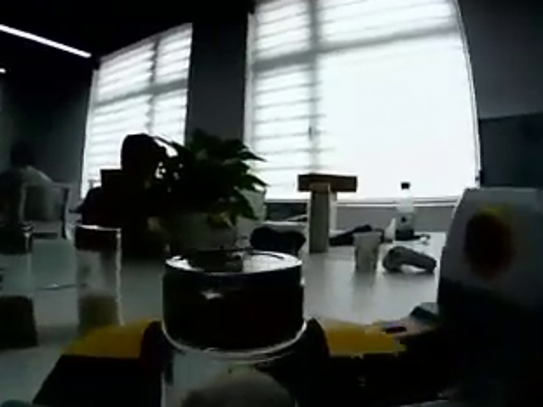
Prompt: Quick check: how far is the surface at (117, 310) from the surface at (128, 119)?
A. 1.72 meters
B. 3.63 meters
Response: B.

Prompt: How far does the surface at (81, 191) lie from the point of view of this shot?
A. 2.06 meters
B. 3.90 meters
Response: B.

Prompt: What is the distance between the camera and the surface at (402, 128)?
A. 2.26 meters
B. 1.21 meters
Response: A.

Prompt: what depth is the surface at (295, 67) at
A. 10.42 meters
B. 5.27 meters
C. 2.66 meters
D. 1.35 meters
Response: C.

